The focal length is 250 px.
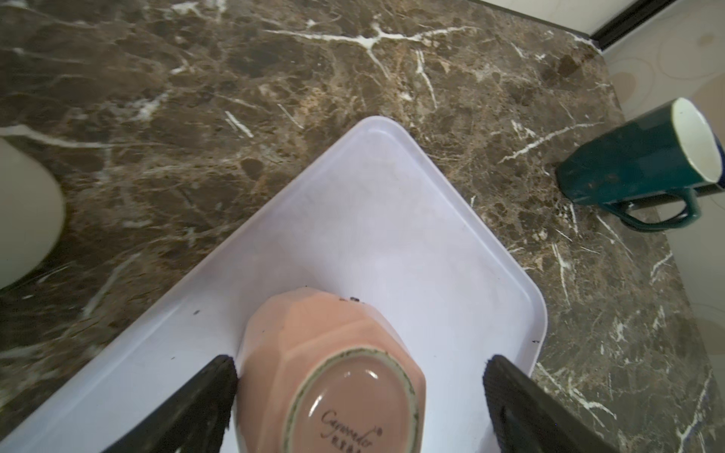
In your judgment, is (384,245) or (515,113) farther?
(515,113)

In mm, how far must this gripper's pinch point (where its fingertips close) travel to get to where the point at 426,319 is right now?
146

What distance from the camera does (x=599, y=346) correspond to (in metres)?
0.305

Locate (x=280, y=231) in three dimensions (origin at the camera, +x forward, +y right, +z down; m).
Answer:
(0.194, -0.060, 0.003)

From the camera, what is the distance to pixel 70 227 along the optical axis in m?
0.153

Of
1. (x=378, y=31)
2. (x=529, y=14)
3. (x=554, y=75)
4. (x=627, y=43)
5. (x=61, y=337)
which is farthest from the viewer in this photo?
(x=627, y=43)

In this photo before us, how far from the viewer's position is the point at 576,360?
0.286 meters

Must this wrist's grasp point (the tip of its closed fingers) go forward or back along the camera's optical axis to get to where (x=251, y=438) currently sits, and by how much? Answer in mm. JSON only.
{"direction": "back", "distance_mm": 19}

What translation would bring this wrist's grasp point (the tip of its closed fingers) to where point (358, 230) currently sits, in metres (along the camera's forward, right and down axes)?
(0.123, 0.000, -0.048)

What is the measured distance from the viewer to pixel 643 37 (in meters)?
0.466

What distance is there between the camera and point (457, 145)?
0.935 feet

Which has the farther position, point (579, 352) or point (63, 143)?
point (579, 352)

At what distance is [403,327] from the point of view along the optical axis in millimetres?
215

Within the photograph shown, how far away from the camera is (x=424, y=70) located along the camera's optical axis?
0.290 meters

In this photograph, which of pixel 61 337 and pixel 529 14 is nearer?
pixel 61 337

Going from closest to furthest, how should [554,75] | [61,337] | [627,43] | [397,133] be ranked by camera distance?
[61,337] → [397,133] → [554,75] → [627,43]

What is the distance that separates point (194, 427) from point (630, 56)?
31.10 inches

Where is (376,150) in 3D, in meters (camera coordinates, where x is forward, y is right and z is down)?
(0.240, 0.016, -0.068)

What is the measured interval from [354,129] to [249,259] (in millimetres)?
132

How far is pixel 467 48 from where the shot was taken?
32.7cm

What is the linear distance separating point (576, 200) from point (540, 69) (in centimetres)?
19.6

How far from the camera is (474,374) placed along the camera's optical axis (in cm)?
23.1

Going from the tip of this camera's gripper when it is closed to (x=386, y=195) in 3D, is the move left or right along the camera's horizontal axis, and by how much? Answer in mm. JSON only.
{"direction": "right", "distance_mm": 26}

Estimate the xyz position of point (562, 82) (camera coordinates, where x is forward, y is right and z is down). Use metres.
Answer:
(0.395, 0.317, -0.212)

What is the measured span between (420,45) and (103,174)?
318 mm

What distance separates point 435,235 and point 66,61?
0.986 feet

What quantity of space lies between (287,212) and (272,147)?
0.053 metres
